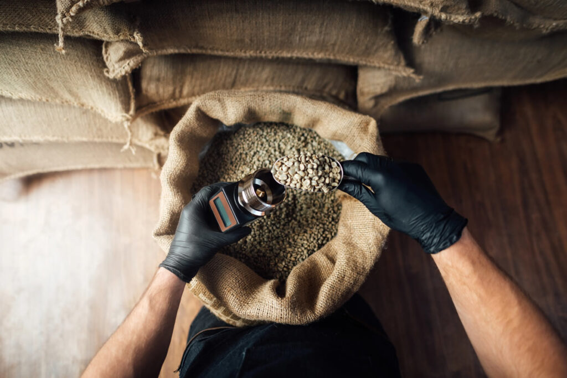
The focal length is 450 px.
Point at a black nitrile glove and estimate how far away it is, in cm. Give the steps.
Location: (403, 200)
Edge pixels: (347, 160), (458, 239)
Size in the image = √((458 − 347)² + (239 − 160)²) = 136 px
Real size ≈ 18.7 cm
Distance from the camera = focal length × real size ÷ size in the image = 450 × 18.7 ÷ 136 = 61.9 cm
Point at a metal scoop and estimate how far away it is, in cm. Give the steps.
Location: (310, 191)
Edge pixels: (272, 175), (353, 179)
Size in the image = √((353 − 272)² + (179 − 175)²) = 81 px
Real size ≈ 11.4 cm
Distance from the camera = focal length × real size ÷ size in the image = 450 × 11.4 ÷ 81 = 63.3 cm
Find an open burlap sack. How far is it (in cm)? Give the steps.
Location: (319, 267)
Edge pixels: (230, 91), (312, 320)
Size in the image = √((312 − 230)² + (320 − 91)²) = 243 px
Real size ≈ 36.5 cm
Distance from the camera = focal length × real size ÷ size in the image = 450 × 36.5 ÷ 243 = 67.6 cm
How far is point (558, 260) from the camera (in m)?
0.901
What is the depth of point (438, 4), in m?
0.617
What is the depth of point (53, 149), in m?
0.868
